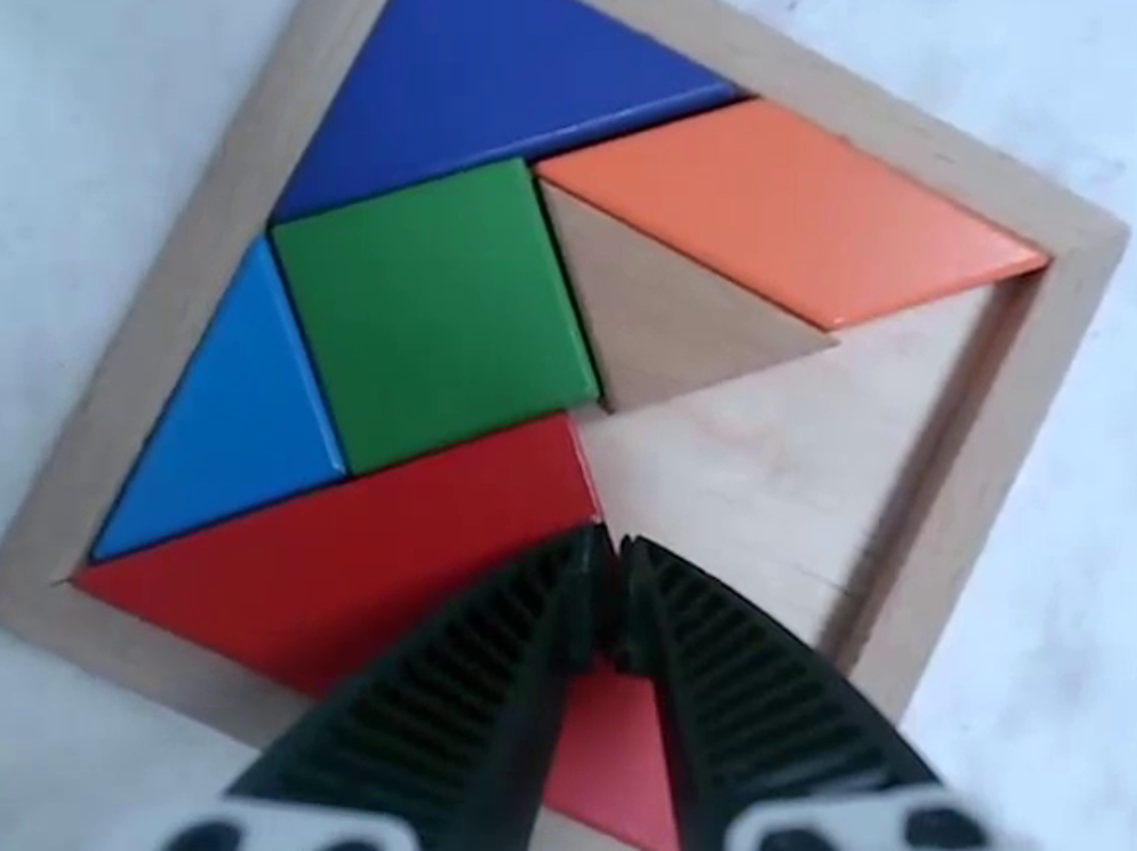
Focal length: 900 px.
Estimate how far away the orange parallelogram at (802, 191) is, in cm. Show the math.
Physical span ≈ 2.8 cm
Edges: (751, 290), (832, 136)
Apparent span = √((832 - 751)² + (290 - 136)²) = 174 px
Distance from the camera = focal length × physical span / apparent span = 900 × 2.8 / 174 = 14.5 cm
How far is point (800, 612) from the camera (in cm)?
14.7
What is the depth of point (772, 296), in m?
0.141
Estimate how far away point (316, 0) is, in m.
0.139
